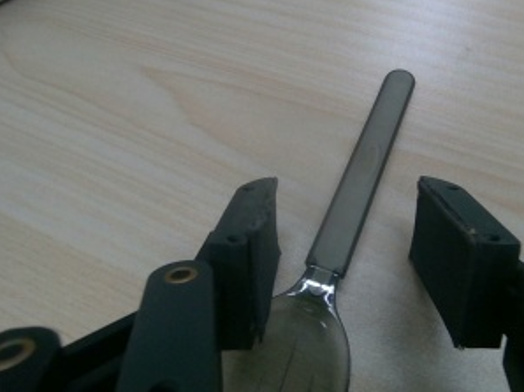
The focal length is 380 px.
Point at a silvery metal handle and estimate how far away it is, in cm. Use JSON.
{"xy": [329, 255], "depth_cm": 10.6}
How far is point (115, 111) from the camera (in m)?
0.137
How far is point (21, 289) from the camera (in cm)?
10.6
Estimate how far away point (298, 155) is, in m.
0.129
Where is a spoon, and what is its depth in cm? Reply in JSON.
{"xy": [298, 361], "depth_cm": 8.0}
